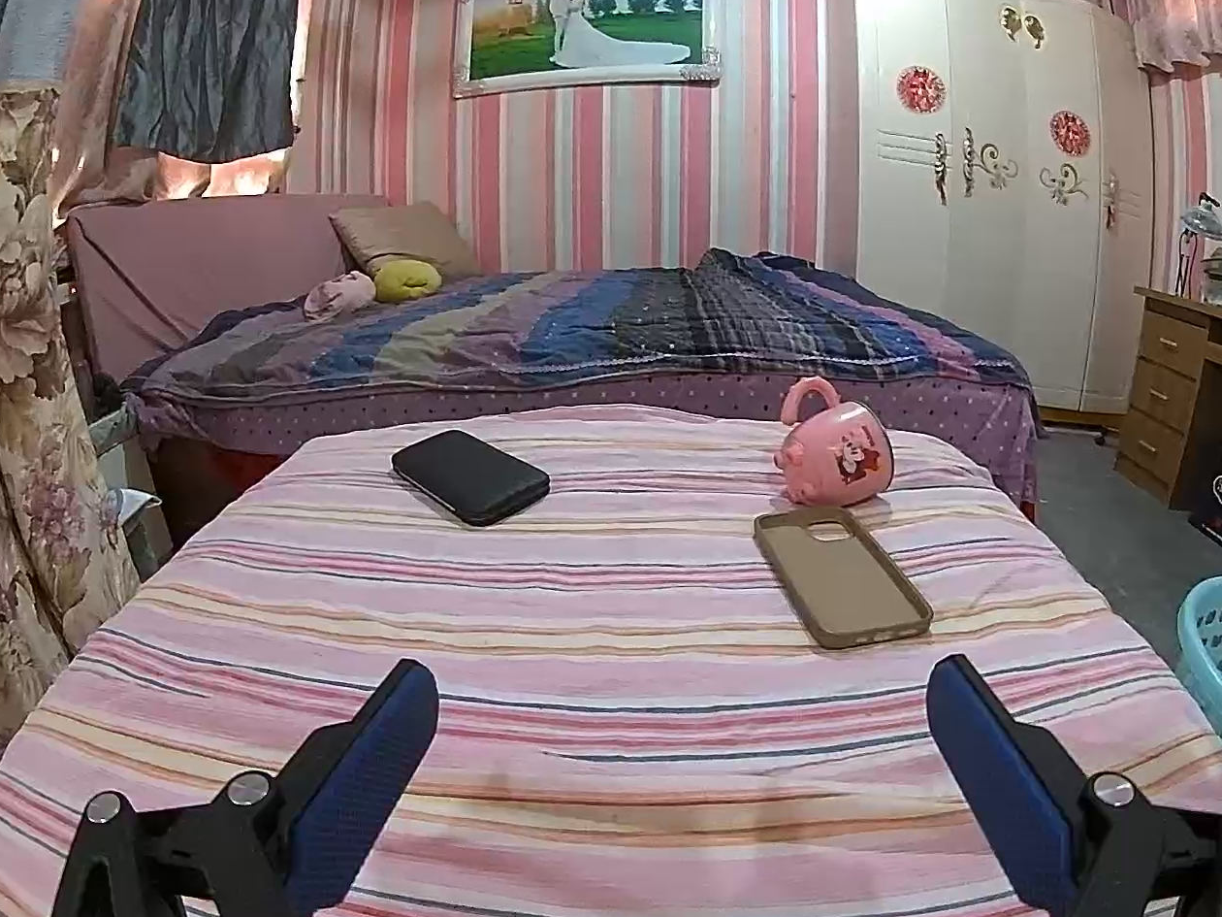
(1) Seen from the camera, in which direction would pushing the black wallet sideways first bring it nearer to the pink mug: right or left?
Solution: right
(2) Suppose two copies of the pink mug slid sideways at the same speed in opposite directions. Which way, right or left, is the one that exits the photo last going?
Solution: left
